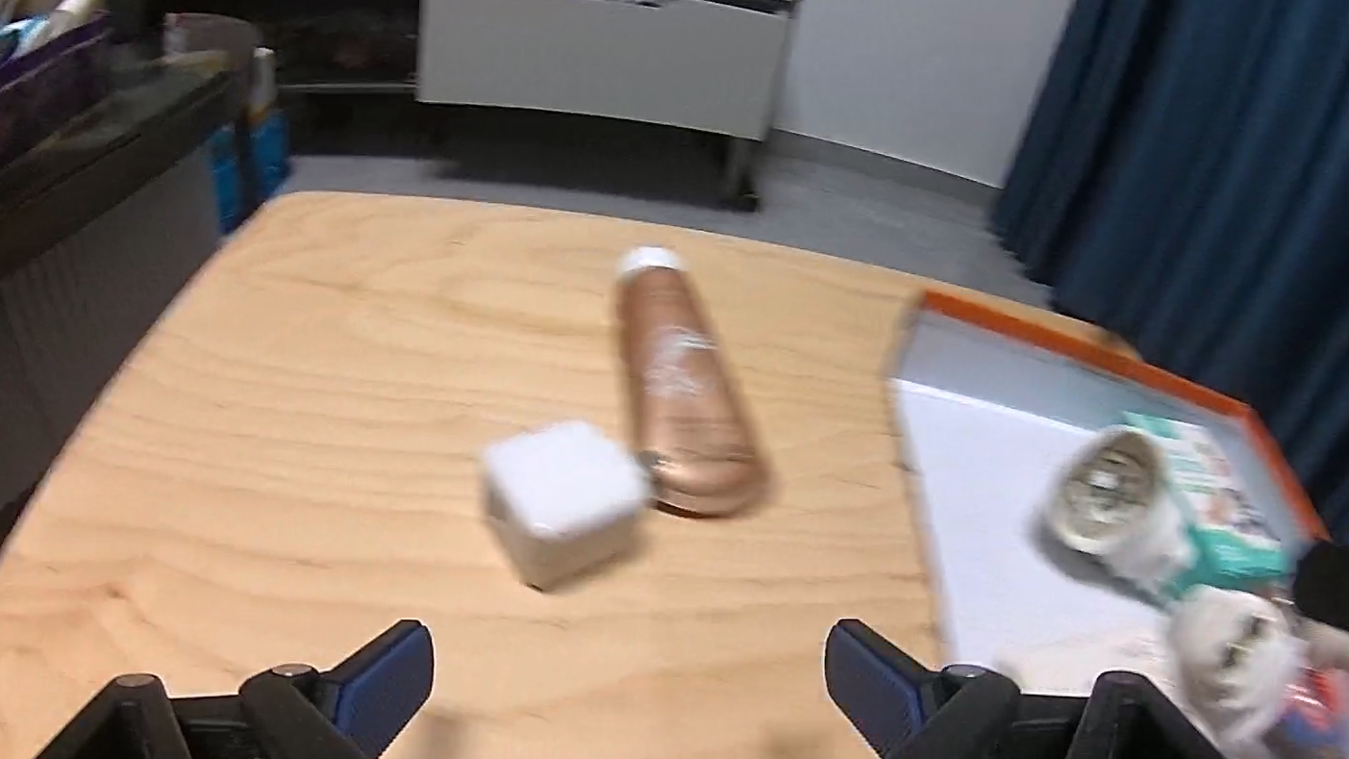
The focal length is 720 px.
<question>Would carrying the orange-rimmed box near column 1102, row 357 to the white charger cube near column 560, row 501 move it farther from the camera or closer to the camera?</question>
<answer>closer</answer>
<question>To get the copper-coloured bottle over to the orange-rimmed box near column 1102, row 357, would it have to go right or left in the image?</question>
<answer>right</answer>
<question>which way does the orange-rimmed box near column 1102, row 357 need to move to get to the white charger cube near column 560, row 501? left or right?</question>
<answer>left</answer>
<question>With fingers that open to 3 inches, is the white charger cube near column 560, row 501 too wide for the gripper to close around it? Return a boolean.</question>
<answer>False</answer>
